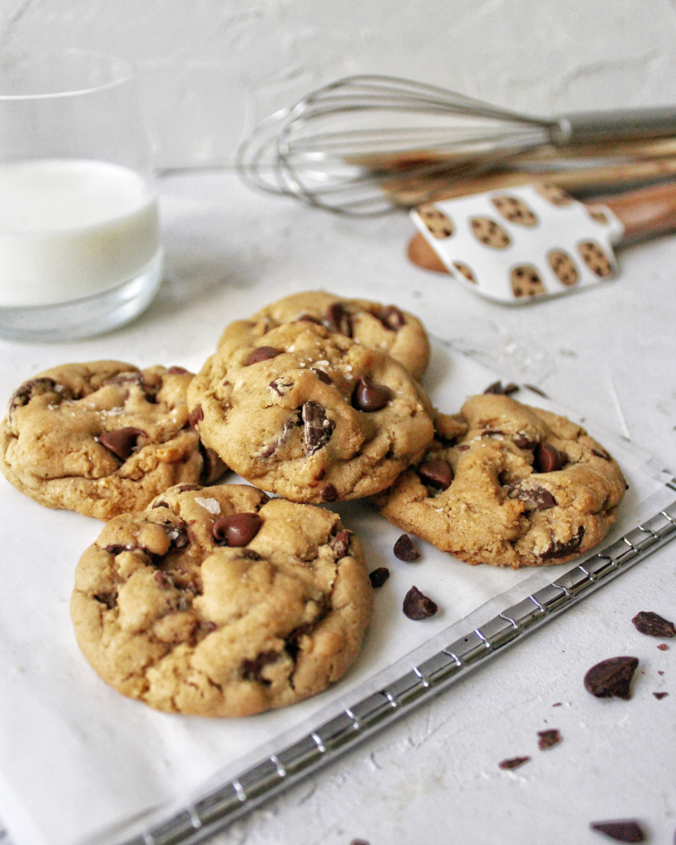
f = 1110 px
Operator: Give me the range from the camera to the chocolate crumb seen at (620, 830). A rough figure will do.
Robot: About 10 in
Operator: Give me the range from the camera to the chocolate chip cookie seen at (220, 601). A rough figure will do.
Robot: About 11 in
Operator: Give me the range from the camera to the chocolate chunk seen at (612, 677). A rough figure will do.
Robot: About 12 in
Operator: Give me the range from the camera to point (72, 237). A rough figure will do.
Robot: About 16 in
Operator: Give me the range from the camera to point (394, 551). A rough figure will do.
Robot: About 13 in
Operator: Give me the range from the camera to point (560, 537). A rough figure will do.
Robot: About 13 in
